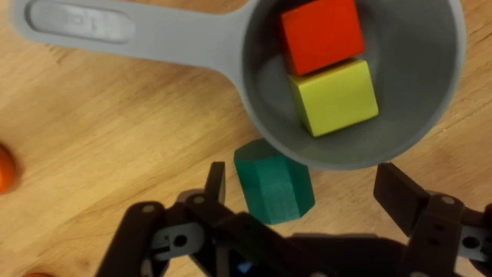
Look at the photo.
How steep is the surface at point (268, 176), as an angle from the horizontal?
6 deg.
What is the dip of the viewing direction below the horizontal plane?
75 deg.
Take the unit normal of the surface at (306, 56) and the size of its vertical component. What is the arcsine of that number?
86 deg.
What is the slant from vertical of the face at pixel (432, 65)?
3 deg.
